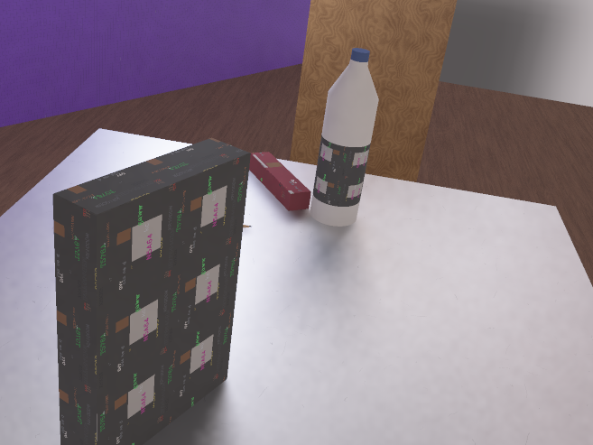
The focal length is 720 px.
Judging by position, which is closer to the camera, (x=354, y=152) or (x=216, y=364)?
(x=216, y=364)

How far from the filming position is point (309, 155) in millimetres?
2477

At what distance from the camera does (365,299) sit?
1.10m

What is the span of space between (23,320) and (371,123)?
63.2 cm

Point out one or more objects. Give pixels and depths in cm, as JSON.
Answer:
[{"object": "bottle", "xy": [345, 143], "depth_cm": 122.8}, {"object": "box", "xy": [146, 292], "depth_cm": 69.4}]

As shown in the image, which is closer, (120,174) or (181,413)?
(120,174)

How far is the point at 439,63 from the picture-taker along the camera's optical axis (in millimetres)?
2278

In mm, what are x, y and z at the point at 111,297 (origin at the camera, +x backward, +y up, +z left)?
(-653, -67, 166)

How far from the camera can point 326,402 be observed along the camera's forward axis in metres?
0.89

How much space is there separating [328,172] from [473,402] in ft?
1.63

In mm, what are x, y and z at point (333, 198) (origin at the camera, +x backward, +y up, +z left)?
(-1276, 43, -66)

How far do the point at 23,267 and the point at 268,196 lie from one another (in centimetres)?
48.0

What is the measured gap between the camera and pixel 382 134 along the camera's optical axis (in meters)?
2.41

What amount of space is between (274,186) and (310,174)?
14.4cm

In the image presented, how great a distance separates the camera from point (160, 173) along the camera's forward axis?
2.246 feet

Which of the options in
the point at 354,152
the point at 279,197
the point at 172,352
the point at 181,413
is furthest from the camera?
the point at 279,197

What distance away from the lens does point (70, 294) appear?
0.66 meters

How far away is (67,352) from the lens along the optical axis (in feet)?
2.27
